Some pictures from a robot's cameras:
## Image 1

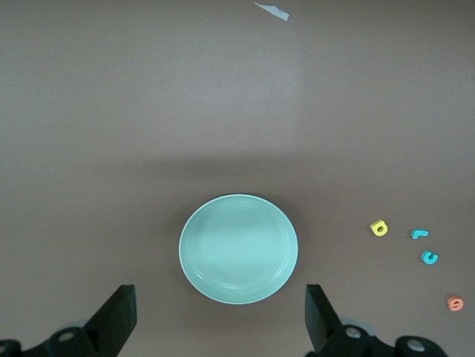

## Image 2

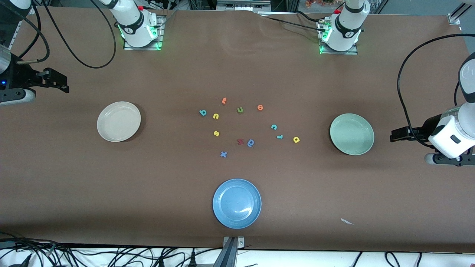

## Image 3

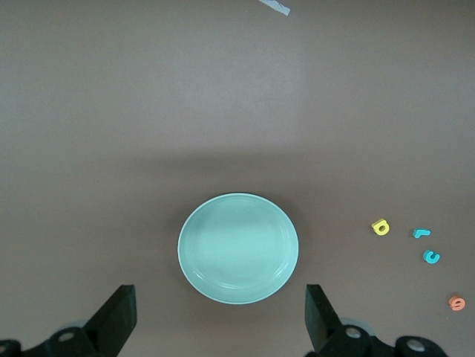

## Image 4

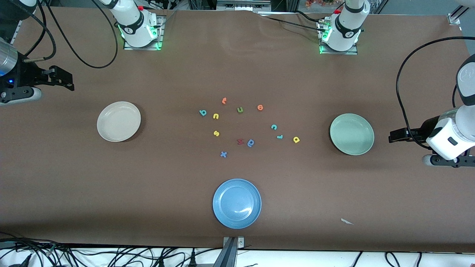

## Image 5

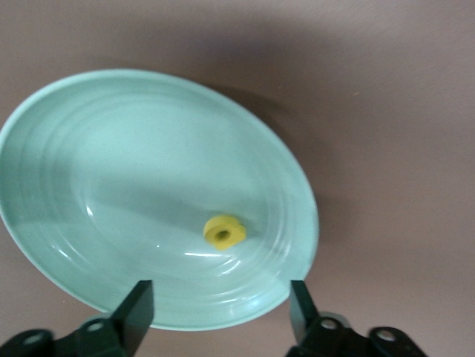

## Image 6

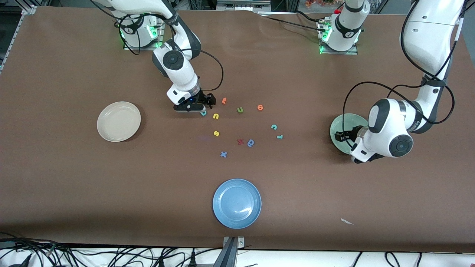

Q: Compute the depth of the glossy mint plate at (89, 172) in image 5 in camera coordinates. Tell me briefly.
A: Its depth is about 18.4 cm.
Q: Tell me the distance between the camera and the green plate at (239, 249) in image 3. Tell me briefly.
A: Roughly 49.3 cm from the viewpoint.
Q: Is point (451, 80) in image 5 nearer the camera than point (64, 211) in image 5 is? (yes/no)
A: Yes
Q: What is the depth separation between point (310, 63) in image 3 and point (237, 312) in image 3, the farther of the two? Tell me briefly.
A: The gap is 9.1 cm.
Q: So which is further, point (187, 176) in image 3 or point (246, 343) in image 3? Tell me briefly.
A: Point (246, 343) in image 3 is farther.
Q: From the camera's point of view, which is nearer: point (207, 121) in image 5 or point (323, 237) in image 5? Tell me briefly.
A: Point (207, 121) in image 5, it seems.
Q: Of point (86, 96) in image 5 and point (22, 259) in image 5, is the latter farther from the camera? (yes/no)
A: Yes
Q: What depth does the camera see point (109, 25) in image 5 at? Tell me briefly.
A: Roughly 14.4 cm.
